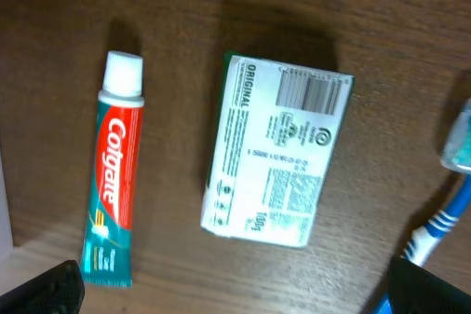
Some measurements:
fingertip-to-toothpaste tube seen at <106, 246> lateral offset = 7.1 cm left.
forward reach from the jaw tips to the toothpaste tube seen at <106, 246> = 6.9 cm.
